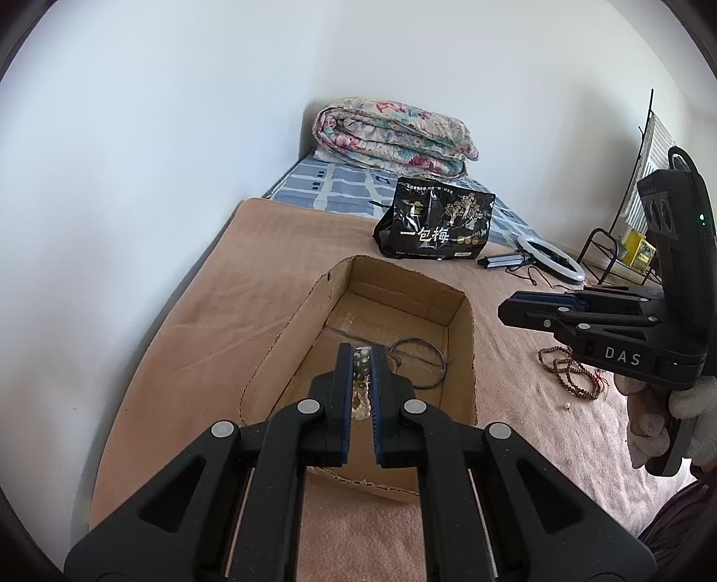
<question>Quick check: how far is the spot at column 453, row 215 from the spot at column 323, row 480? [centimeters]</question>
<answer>48.4 cm.</answer>
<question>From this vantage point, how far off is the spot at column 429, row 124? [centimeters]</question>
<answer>100.6 cm.</answer>
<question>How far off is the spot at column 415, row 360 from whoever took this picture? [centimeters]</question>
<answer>31.1 cm.</answer>
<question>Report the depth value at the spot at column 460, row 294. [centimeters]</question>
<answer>34.0 cm.</answer>
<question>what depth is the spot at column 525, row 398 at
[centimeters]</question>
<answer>28.9 cm.</answer>
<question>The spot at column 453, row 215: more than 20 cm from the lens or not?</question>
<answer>Yes.</answer>
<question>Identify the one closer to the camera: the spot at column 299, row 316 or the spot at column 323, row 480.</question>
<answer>The spot at column 323, row 480.</answer>
